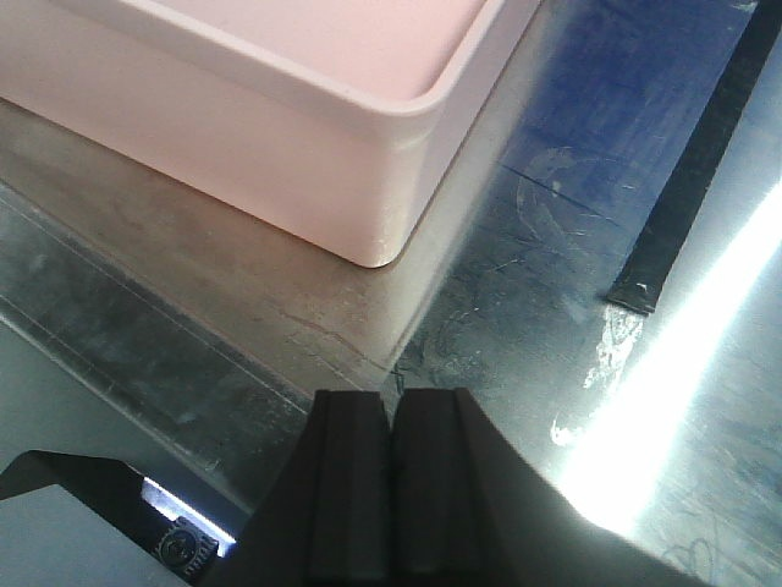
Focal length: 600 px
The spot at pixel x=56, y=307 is zero centimetres above the tabletop.
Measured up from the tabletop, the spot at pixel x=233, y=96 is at eight centimetres.
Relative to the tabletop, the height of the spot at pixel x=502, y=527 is twelve centimetres.
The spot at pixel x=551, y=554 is thirteen centimetres above the tabletop.
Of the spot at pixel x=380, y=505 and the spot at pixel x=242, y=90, the spot at pixel x=242, y=90 is lower.
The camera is nineteen centimetres above the tabletop.
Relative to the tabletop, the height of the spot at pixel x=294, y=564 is twelve centimetres.
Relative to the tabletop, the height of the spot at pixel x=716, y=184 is zero centimetres.
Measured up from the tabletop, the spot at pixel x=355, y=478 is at eleven centimetres.
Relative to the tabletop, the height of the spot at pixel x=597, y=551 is thirteen centimetres.
